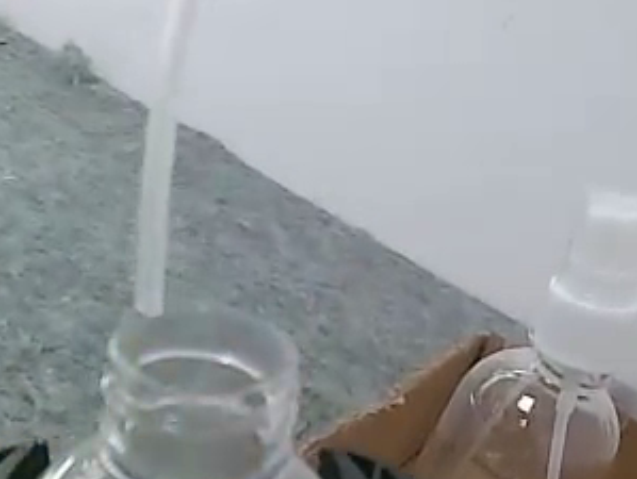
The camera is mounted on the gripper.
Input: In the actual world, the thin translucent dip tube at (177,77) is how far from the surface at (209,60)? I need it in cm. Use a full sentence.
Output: distance from the thin translucent dip tube at (177,77) to the surface at (209,60) is roughly 2.4 cm
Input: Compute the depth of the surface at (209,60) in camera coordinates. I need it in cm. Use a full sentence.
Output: Relative to the camera, the surface at (209,60) sits at a depth of 56.1 cm.
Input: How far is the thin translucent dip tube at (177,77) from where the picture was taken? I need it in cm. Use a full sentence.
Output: The thin translucent dip tube at (177,77) is at a depth of 57.2 cm.
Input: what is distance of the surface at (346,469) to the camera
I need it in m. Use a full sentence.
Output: Along the camera's viewing axis, the surface at (346,469) is 0.119 m out.
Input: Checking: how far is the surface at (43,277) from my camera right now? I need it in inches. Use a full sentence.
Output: The depth of the surface at (43,277) is 15.4 in.
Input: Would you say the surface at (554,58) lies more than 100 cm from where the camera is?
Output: No.
